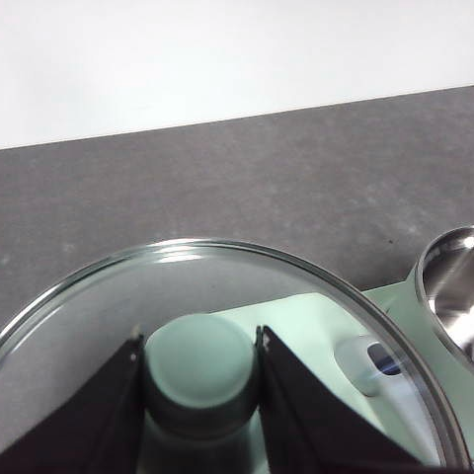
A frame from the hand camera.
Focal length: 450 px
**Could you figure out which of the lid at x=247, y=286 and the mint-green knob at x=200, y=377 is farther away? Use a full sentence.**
Measured from the camera, the farther of the lid at x=247, y=286 and the mint-green knob at x=200, y=377 is the lid.

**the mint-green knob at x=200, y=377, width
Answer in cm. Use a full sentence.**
The estimated width of the mint-green knob at x=200, y=377 is 2.7 cm.

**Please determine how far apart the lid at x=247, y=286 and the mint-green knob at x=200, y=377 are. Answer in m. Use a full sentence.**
As the crow flies, the lid at x=247, y=286 to the mint-green knob at x=200, y=377 is 0.084 m.

